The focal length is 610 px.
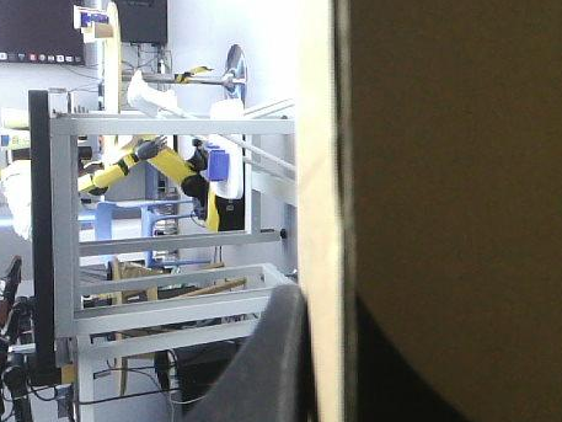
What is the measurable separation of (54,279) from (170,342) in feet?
1.322

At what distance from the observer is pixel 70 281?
185.8 centimetres

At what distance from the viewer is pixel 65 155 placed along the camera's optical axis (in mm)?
1767

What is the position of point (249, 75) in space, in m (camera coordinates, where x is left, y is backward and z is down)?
(0.190, -3.558, -0.801)

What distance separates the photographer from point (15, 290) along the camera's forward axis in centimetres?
251.0

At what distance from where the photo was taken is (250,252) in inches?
146.54

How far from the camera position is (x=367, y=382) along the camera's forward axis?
81 millimetres

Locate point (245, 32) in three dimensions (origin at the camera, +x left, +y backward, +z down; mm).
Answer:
(214, -3587, -1069)

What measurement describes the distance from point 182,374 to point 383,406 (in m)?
2.282

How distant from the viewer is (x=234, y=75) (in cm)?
371.6

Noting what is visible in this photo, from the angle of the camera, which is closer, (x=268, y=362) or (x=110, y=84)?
(x=268, y=362)

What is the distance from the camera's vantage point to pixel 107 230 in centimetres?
502.7

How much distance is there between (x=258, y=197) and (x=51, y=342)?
69.93 inches

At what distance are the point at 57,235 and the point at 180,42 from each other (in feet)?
11.015

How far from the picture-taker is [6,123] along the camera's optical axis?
10.559 ft

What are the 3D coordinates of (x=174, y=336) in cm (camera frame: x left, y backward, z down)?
(33.5, -198.1, 39.3)

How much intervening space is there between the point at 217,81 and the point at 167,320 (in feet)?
7.113

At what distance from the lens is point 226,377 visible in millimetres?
85

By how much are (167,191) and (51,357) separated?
10.969 ft
